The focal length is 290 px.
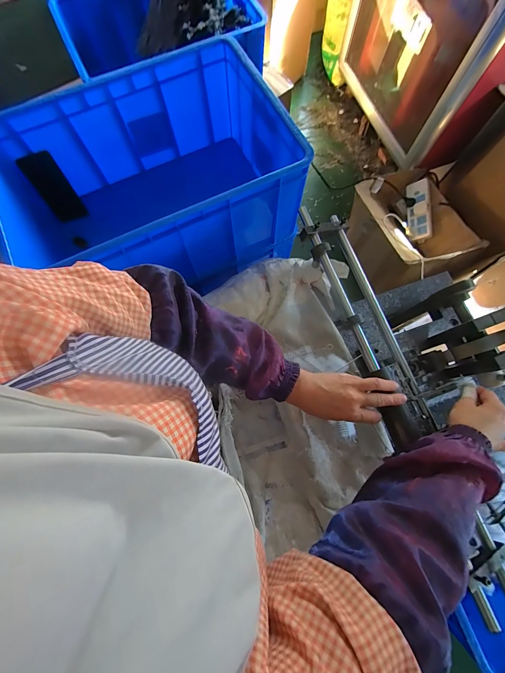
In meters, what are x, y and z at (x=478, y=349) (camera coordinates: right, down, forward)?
(0.351, 0.020, 0.449)

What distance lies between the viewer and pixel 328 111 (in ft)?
5.237

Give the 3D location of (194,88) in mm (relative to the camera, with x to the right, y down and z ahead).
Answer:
(-148, -629, 734)

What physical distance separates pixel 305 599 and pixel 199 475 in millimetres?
141

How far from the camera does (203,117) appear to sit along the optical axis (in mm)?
806

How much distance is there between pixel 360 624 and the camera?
0.209m

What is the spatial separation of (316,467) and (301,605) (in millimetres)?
277

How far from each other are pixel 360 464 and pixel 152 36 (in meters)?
1.619

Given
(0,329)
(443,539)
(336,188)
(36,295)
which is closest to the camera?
(0,329)

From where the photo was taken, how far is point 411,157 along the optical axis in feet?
3.808

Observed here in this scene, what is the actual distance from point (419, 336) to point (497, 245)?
808 mm

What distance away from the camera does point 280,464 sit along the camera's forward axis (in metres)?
0.572

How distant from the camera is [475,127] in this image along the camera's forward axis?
42.75 inches

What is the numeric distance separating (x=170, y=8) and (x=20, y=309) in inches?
57.68

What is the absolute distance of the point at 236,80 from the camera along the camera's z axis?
0.688 metres

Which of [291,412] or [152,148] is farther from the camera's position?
[152,148]

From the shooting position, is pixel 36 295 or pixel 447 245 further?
pixel 447 245

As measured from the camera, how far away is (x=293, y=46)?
4.721 feet

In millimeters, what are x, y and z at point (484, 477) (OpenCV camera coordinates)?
(266, 161, 331)

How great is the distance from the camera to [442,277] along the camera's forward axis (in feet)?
1.996

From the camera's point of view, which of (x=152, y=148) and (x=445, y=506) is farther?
(x=152, y=148)

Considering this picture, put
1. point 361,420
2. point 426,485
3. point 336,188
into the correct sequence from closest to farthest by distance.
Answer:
point 426,485 → point 361,420 → point 336,188

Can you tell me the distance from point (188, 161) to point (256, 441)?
0.839 metres
